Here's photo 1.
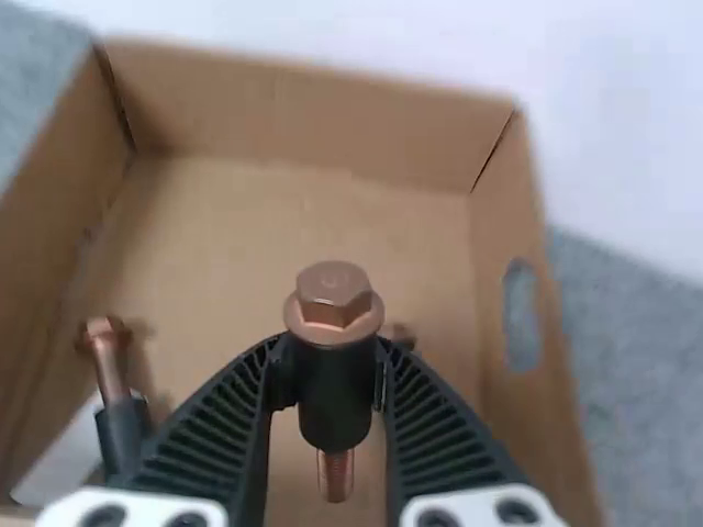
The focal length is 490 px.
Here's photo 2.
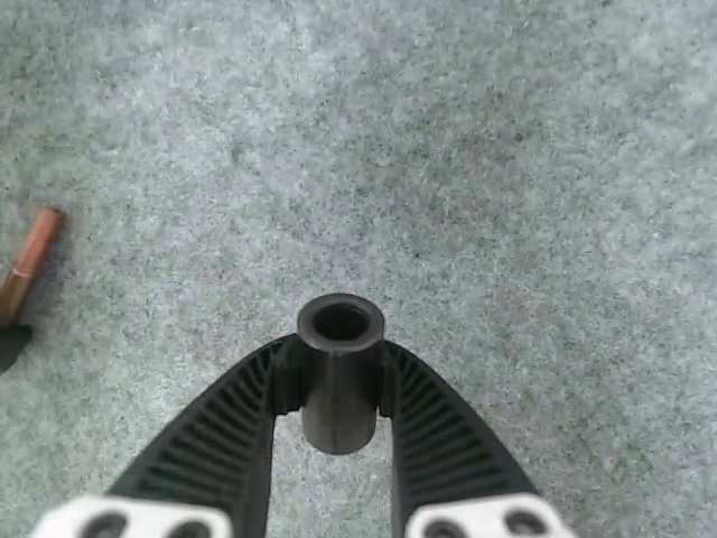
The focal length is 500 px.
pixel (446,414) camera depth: 101 mm
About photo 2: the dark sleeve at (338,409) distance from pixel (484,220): 101 mm
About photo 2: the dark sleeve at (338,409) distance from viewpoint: 120 mm
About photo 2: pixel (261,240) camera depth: 202 mm
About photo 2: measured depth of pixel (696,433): 181 mm
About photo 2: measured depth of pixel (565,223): 186 mm
